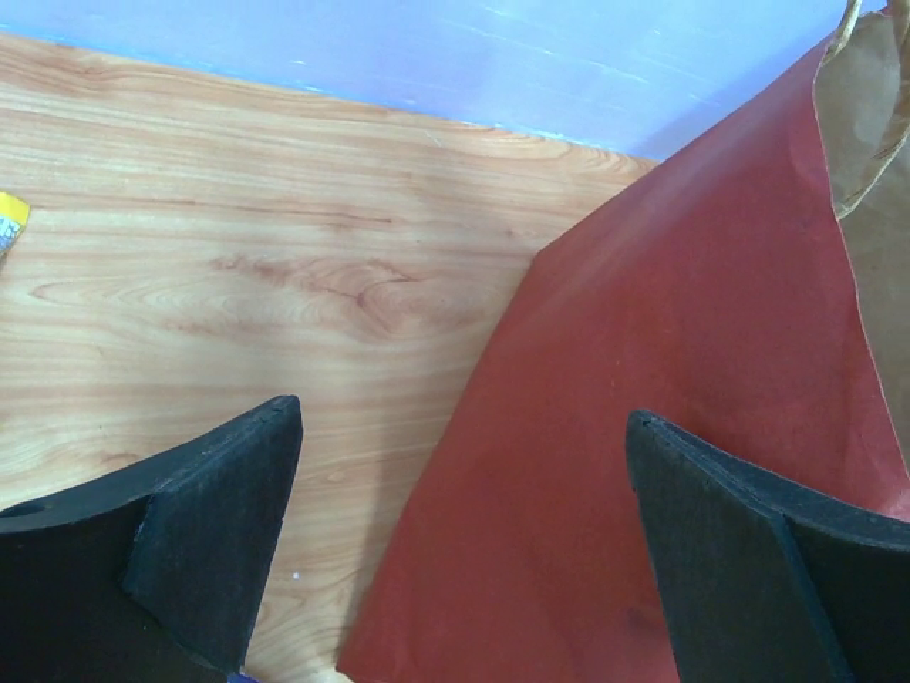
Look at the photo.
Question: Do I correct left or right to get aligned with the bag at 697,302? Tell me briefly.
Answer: Right!

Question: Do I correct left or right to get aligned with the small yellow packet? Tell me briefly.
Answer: Left!

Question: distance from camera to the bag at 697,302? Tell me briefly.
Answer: About 0.16 meters from the camera.

